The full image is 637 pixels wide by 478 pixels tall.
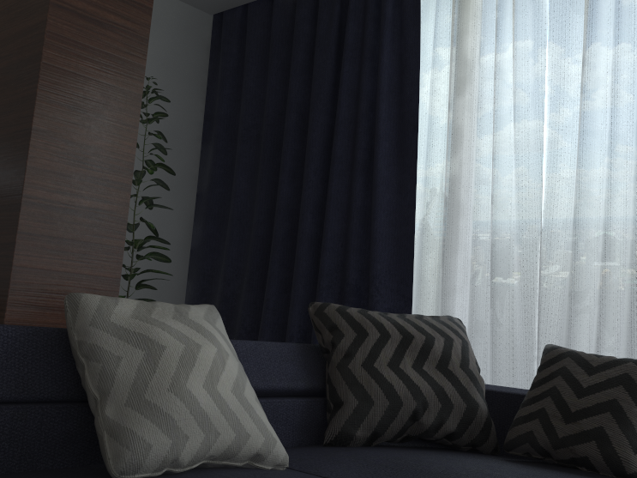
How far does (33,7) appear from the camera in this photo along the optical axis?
2.85 m

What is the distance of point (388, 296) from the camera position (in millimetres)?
3590

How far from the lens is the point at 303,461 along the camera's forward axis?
2.03m

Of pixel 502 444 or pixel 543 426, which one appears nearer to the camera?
pixel 543 426

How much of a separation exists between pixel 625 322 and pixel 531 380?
450 millimetres

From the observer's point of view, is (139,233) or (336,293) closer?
(336,293)

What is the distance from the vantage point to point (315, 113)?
400cm

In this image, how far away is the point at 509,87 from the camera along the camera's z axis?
341 centimetres

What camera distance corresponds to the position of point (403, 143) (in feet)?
12.0

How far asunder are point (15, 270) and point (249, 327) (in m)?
1.69

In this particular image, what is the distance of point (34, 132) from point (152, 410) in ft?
4.96

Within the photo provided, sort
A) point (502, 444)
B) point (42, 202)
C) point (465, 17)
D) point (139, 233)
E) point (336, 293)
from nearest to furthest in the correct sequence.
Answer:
point (502, 444)
point (42, 202)
point (465, 17)
point (336, 293)
point (139, 233)

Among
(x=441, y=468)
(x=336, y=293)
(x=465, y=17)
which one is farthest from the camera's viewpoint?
(x=336, y=293)

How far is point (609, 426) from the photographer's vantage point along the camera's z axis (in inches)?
82.9

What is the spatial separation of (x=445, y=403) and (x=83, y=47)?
1.87m

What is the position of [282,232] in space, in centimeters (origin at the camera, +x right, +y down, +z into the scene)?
(-19, -4, 406)

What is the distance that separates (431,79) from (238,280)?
155cm

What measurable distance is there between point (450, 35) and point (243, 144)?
1353 millimetres

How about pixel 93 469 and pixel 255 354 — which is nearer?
pixel 93 469

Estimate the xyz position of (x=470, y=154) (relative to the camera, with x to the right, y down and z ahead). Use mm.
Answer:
(704, -395, 3518)

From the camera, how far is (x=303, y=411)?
231cm

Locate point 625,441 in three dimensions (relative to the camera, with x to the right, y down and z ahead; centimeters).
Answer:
(82, 54, 206)

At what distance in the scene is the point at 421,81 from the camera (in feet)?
12.2
